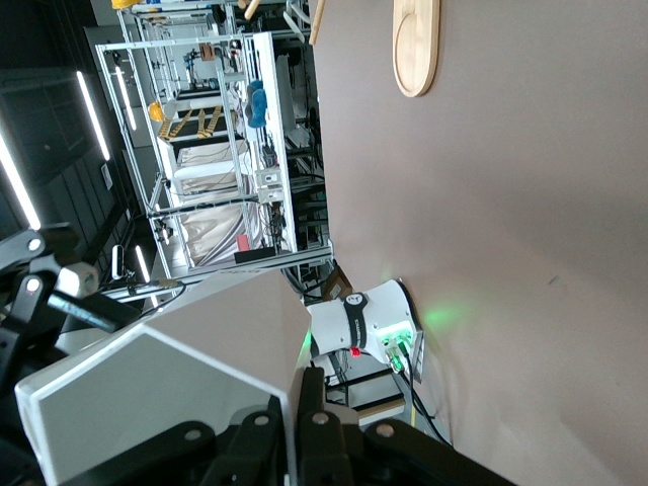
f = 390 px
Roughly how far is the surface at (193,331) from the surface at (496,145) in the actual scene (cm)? 48.7
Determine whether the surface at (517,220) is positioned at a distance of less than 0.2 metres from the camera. no
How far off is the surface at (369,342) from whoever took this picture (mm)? 917
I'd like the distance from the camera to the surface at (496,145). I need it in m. 0.511
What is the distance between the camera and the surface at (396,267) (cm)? 95.7
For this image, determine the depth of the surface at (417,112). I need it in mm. 702
